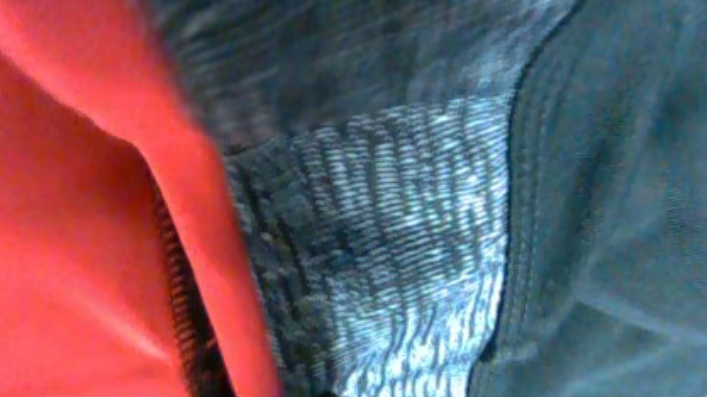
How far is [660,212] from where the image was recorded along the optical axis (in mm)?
155

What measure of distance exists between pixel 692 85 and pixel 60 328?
5.95 inches

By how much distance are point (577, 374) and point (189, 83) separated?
142mm

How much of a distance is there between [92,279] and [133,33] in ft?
0.131

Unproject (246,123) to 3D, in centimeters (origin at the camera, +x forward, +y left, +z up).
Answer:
(8.9, 1.7, 1.2)

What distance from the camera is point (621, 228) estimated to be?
153mm

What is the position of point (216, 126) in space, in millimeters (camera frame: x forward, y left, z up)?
(87, 22, 12)

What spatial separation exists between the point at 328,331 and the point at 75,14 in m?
0.066

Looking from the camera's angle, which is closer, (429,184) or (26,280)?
(26,280)

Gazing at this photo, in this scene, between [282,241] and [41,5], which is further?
[282,241]

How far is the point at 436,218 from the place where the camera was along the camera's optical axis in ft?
0.349

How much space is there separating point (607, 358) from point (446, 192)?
99 millimetres

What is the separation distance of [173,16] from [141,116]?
0.015 meters

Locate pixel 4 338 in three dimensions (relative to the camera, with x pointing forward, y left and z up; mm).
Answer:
(85, 59, -24)

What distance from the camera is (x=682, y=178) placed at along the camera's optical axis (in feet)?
0.501

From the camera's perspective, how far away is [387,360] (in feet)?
0.358

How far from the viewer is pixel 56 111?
0.079 m

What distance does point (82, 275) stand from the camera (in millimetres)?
85

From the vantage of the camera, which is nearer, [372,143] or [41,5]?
[41,5]

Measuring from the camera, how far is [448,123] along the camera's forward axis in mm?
102

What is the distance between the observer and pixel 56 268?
3.29 inches
